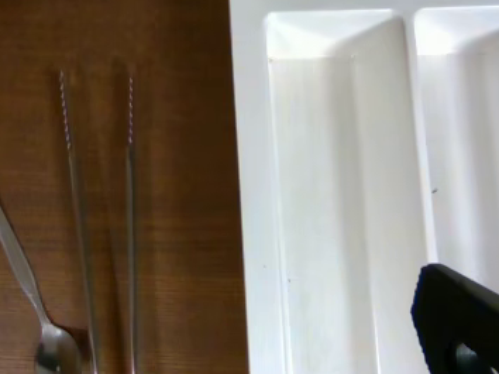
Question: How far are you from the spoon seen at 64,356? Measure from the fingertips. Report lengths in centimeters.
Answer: around 20.1 cm

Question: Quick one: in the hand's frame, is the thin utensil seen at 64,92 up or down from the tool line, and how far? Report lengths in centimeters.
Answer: down by 2.9 cm

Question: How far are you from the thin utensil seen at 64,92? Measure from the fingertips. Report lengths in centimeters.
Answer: around 20.7 cm

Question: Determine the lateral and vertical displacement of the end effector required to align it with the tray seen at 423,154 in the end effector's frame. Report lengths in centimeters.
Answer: right by 11.1 cm / down by 3.9 cm

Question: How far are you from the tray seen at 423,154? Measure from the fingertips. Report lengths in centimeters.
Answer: around 17.4 cm

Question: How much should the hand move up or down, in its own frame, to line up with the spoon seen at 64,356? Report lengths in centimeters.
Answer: down by 15.5 cm

